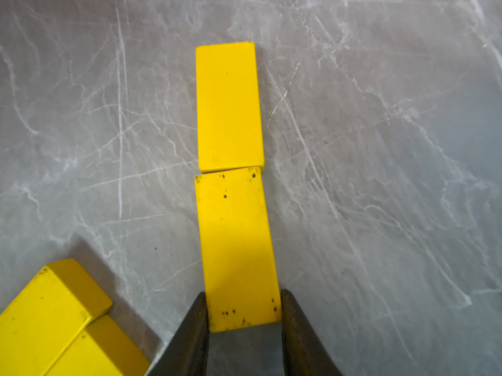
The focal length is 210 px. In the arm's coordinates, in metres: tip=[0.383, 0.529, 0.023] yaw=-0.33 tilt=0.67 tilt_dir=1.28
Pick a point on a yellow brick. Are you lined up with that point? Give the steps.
Yellow brick: pixel (236, 248)
Where the gripper would land, going straight down: (247, 304)
Offset right in the image ≈ -0.005 m
Offset up in the image ≈ 0.023 m
Image right, in the arm's axes = (cos(yaw), sin(yaw)) = (cos(-0.33), sin(-0.33)) = (0.946, -0.324)
Image up, in the arm's axes = (-sin(yaw), cos(yaw)) = (0.324, 0.946)
Move = offset right × image right + offset up × image up = -0.005 × (0.946, -0.324) + 0.023 × (0.324, 0.946) = (0.003, 0.023) m
Target = tip + move = (0.383, 0.529) + (0.003, 0.023) = (0.386, 0.552) m
Distance to move = √(0.003² + 0.023²) = 0.023 m
Lined up (within 0.02 m)? 0.023 ≥ 0.02, so no
